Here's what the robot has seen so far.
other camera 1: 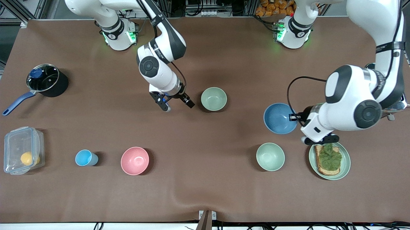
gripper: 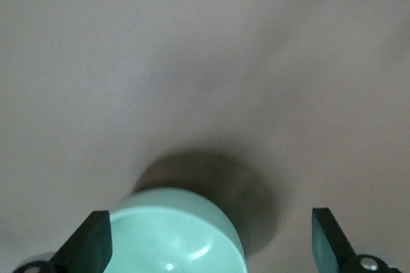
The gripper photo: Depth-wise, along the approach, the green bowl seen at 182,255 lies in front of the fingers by 13.0 cm.
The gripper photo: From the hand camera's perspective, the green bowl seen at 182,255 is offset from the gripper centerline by 10.6 cm down.
